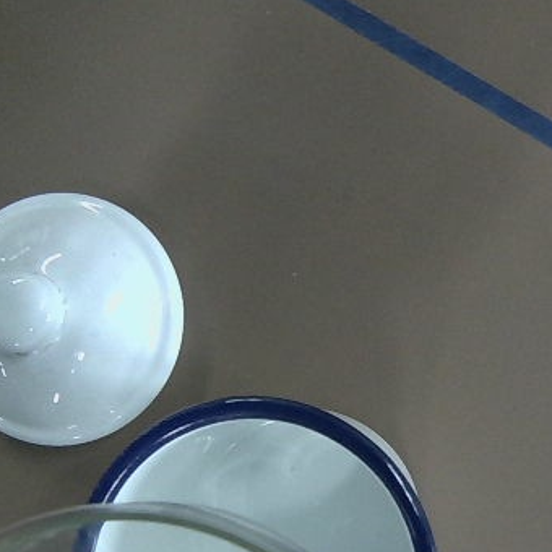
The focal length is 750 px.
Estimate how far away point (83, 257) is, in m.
0.312
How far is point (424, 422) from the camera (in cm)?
31.8
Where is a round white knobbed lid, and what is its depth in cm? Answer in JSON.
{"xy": [59, 301], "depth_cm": 29.9}
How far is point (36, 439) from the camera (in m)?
0.321
